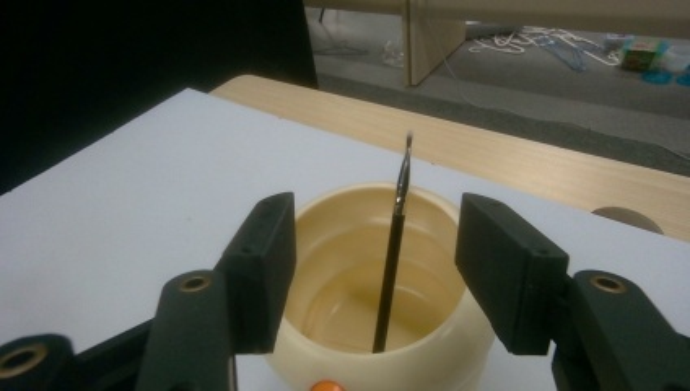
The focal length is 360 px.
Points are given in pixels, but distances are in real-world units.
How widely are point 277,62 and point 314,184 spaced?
1081 millimetres

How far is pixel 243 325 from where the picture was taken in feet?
0.238

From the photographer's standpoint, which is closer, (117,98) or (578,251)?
(578,251)

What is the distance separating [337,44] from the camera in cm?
237.9

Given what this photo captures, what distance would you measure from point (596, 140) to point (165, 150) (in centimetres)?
157.9

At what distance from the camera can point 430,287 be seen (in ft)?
0.693

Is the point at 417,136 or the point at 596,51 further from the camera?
the point at 596,51

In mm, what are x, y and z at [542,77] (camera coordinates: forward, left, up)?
(1776, -1002, 595)

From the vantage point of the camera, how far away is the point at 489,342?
127 mm

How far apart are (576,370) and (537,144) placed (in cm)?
35.3

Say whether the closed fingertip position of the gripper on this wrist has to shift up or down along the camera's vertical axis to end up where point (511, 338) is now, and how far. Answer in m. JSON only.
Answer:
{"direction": "down", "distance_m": 0.023}

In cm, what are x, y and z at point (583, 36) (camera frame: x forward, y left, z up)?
(204.4, -139.2, 92.3)

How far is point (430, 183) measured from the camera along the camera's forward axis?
0.312 meters

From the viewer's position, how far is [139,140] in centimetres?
43.5

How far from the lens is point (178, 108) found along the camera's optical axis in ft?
1.580

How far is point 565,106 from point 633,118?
0.255m

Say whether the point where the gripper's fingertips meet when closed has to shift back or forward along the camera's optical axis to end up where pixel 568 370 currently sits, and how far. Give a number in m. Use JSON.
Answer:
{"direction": "back", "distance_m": 0.049}

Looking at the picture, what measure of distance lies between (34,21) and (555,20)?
1.587 metres

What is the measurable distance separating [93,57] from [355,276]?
81.2 centimetres

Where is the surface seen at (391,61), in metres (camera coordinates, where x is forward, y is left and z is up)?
(2.082, -0.277, 0.790)

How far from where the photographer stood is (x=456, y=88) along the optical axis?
5.893 ft

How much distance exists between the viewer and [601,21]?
1290 millimetres

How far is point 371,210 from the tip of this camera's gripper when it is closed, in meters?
0.072

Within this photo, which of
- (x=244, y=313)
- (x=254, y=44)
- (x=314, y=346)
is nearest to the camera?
(x=244, y=313)

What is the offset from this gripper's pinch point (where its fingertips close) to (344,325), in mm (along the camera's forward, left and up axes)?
(111, 9, -75)

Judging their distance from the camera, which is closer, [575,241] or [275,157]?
[575,241]

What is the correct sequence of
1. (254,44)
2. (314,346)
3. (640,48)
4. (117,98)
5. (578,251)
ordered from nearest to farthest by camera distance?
1. (314,346)
2. (578,251)
3. (117,98)
4. (254,44)
5. (640,48)
